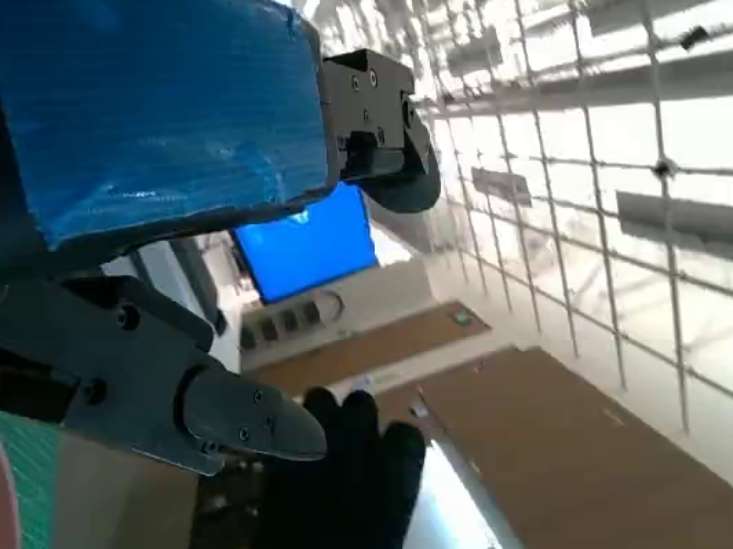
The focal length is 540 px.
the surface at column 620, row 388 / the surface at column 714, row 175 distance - 1.41 meters
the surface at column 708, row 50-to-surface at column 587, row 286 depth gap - 1.43 meters
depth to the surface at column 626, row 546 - 2.25 meters
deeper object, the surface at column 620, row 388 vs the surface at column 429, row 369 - the surface at column 429, row 369
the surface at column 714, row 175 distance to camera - 2.67 meters
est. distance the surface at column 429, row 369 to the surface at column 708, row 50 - 2.48 meters
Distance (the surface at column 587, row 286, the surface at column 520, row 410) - 1.17 meters
